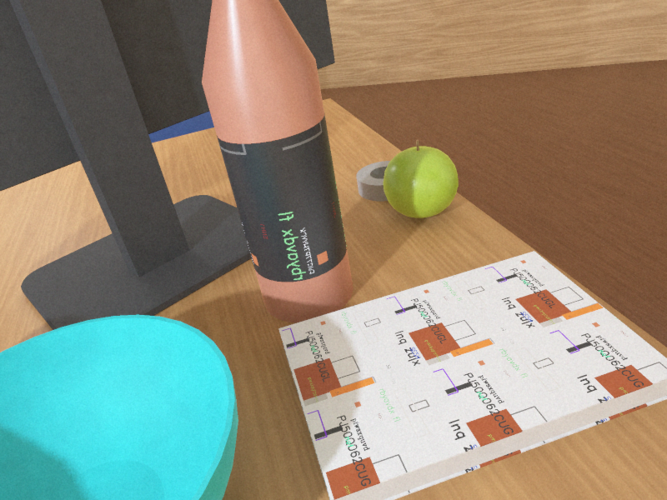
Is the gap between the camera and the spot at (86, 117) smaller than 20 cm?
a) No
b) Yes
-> a
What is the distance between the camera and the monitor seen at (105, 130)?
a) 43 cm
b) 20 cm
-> a
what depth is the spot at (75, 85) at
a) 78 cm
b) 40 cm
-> b
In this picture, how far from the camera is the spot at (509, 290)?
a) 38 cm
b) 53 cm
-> a
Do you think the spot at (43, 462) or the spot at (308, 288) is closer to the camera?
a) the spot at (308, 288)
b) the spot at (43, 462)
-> b
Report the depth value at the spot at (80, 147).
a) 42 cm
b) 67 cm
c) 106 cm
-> a
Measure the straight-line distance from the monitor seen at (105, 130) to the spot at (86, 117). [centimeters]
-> 2 cm.
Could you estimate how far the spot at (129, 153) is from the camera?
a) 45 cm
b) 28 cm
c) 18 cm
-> a
